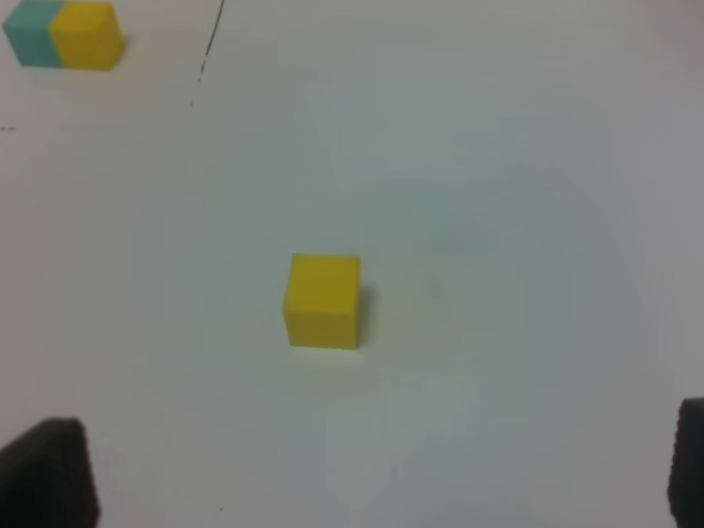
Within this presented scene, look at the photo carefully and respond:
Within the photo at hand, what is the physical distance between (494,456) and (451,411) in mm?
32

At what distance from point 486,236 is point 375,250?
2.88 inches

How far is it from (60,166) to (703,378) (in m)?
0.435

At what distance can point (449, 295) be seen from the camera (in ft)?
1.406

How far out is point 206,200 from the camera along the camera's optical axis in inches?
18.95

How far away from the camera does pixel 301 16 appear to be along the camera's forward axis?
620mm

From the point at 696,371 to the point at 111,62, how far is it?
1.576 feet

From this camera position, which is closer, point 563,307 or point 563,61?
point 563,307

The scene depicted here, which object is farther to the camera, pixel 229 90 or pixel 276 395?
pixel 229 90

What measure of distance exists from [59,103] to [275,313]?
26.8 cm

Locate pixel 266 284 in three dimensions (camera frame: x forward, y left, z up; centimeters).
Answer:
(43.5, 5.3, -1.3)

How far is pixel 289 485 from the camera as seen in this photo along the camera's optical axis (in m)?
0.355

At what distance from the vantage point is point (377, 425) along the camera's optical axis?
1.231 feet

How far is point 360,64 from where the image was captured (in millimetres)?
577

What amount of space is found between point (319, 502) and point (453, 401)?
90 mm

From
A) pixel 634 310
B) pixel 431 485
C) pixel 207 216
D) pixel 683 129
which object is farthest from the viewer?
pixel 683 129

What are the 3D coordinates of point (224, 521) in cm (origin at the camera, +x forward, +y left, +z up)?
(34.5, 6.2, -12.5)

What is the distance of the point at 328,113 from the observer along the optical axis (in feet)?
1.764

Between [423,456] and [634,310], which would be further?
[634,310]

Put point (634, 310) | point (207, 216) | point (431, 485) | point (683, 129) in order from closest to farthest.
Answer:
point (431, 485)
point (634, 310)
point (207, 216)
point (683, 129)

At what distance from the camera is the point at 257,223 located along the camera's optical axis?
468 millimetres

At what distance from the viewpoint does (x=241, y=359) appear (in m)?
0.402

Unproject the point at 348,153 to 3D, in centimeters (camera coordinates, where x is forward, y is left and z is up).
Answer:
(51.0, 0.3, 8.0)
